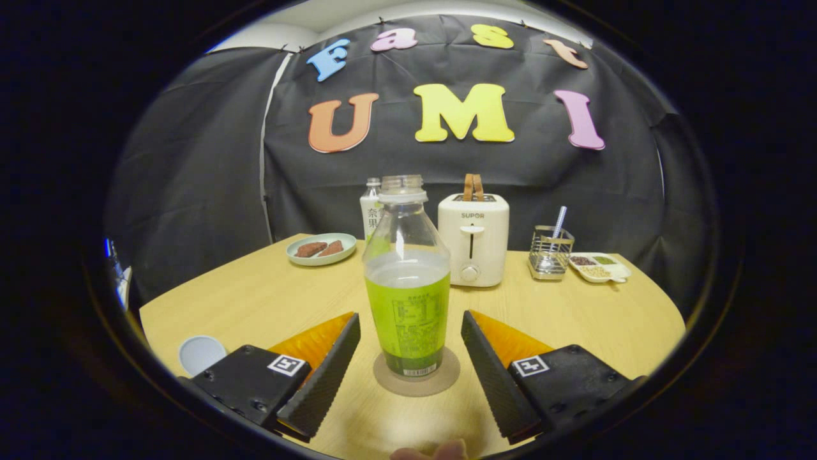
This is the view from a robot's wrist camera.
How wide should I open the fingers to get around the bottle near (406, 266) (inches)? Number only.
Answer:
2.3
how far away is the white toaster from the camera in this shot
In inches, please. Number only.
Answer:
13.5
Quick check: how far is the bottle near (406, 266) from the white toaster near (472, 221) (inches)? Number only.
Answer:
9.5
